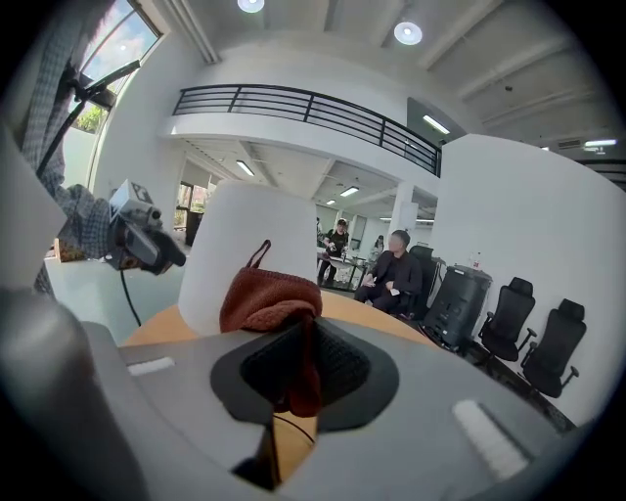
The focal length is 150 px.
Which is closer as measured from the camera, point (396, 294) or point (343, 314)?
point (343, 314)

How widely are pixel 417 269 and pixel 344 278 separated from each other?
5.636ft

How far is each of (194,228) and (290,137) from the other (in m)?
3.442

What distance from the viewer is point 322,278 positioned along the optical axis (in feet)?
9.381

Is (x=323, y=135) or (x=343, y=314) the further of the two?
(x=323, y=135)

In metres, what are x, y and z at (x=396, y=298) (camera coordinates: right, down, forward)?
(0.847, 0.511, 1.287)

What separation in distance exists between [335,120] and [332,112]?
0.205m

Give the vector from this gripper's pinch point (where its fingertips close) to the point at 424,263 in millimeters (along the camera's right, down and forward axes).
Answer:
(1427, 155, 1450)

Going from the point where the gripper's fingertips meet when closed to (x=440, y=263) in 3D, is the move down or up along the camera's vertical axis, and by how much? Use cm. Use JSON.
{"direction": "down", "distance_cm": 19.8}

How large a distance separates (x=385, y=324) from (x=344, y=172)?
3.389 metres

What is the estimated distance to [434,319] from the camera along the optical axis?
4.489 feet

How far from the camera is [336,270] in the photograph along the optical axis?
9.439ft

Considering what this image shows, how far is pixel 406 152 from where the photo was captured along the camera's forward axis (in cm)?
236.4

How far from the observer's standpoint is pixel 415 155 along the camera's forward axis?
2.373 m

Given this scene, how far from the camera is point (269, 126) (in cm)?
200.6

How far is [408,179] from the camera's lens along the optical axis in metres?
2.281

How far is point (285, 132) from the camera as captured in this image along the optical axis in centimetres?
205.0

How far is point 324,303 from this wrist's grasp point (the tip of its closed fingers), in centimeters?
56.7

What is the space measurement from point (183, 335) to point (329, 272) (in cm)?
276.0

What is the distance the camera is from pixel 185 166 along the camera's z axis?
3.023m

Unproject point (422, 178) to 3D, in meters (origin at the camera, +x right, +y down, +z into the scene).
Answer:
(2.140, -1.313, 2.285)

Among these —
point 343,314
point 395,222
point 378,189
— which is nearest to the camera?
point 343,314

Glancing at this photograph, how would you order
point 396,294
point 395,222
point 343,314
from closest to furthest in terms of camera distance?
point 343,314, point 396,294, point 395,222

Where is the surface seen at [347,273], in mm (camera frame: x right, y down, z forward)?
(759, 540, 2924)

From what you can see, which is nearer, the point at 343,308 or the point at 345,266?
the point at 343,308

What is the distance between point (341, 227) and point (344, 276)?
3.225 feet
